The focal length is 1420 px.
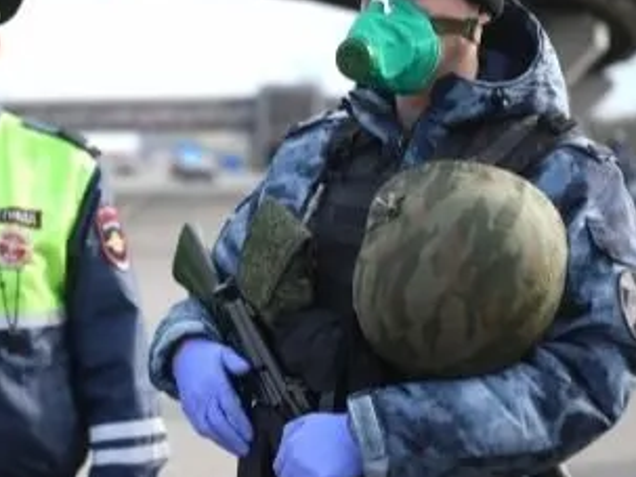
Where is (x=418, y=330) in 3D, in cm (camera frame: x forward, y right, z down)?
(202, 14, 13)

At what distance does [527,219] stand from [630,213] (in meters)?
0.24

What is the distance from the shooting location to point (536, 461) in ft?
6.70

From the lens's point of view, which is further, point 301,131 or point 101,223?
point 101,223

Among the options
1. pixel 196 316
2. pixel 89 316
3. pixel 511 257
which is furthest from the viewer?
pixel 89 316

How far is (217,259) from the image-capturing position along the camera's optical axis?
2.52 metres

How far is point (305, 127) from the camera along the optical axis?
2441 millimetres

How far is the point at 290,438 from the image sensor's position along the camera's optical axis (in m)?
2.08

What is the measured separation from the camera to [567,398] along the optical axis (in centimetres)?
204

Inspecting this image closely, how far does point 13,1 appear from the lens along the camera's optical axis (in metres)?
3.05

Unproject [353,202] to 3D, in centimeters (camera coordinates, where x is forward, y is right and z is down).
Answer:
(228, 6, -6)

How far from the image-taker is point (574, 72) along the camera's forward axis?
141ft

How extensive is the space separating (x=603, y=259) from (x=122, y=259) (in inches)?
46.6

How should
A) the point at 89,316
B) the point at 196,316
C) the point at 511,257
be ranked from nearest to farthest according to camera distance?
the point at 511,257
the point at 196,316
the point at 89,316

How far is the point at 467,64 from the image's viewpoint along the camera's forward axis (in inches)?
89.6

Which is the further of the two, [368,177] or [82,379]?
[82,379]

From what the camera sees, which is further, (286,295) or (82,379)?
(82,379)

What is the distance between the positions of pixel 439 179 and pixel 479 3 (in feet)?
1.19

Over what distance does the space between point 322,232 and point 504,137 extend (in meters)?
0.32

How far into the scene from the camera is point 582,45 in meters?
40.6

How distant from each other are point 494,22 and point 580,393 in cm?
67

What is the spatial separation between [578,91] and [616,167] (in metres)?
48.4

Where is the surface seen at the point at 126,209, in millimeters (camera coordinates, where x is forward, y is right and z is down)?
(32180, -4339, -673)
